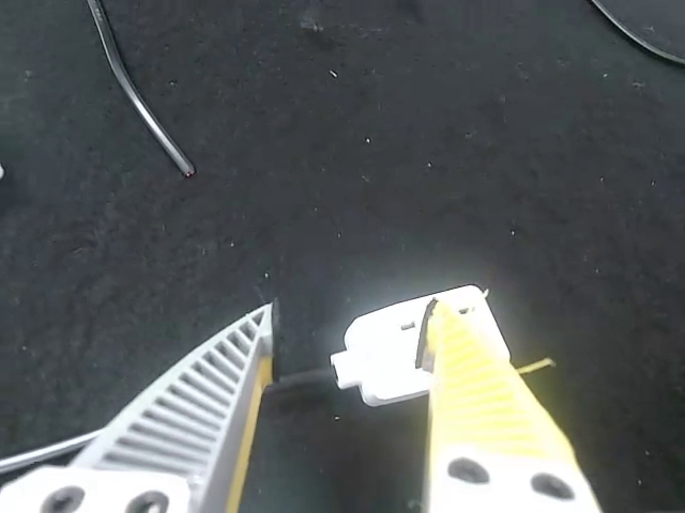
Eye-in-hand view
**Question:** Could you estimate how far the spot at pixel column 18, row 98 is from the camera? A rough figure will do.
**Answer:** 20 centimetres

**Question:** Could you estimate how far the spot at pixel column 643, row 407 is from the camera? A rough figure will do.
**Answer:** 18 centimetres

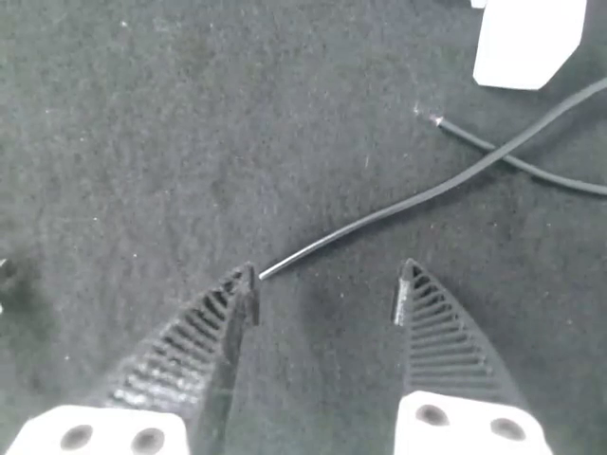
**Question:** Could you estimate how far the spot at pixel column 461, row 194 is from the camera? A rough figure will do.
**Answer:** 13 centimetres

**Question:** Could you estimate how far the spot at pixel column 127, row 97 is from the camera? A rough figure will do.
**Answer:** 15 centimetres

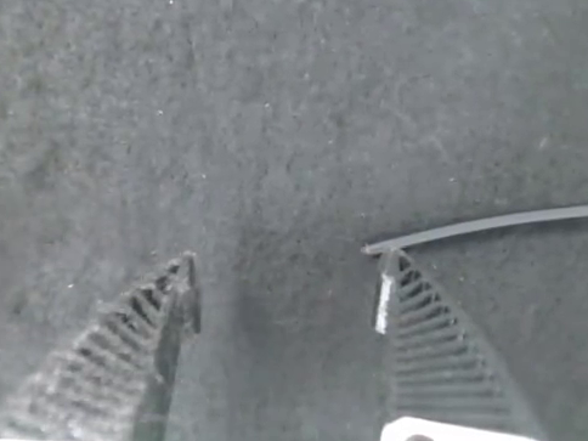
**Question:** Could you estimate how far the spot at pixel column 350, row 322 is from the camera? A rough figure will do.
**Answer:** 14 centimetres

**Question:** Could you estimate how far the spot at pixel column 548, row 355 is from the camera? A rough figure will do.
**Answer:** 14 centimetres

